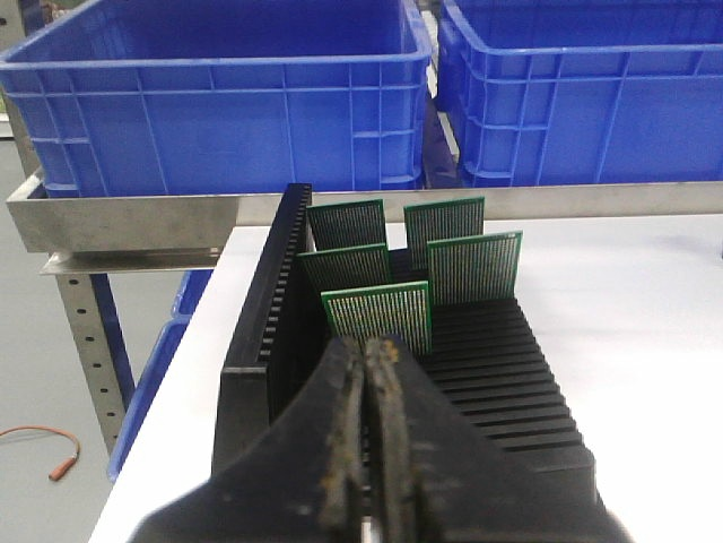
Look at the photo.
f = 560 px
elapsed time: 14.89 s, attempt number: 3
Compare the depth of the spot at pixel (77, 442) and the black slotted rack at (508, 373). Which is farther? the spot at pixel (77, 442)
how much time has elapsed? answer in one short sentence 14.89 s has elapsed.
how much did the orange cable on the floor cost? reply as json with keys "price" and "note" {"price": null, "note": "can't tell the price from the photo"}
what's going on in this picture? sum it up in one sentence a blurry dark gripper is in front of a black slotted rack with a few thin green panels standing in it on a white surface, with blue plastic crates behind.
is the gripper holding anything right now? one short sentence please it doesn't look like it's holding anything.
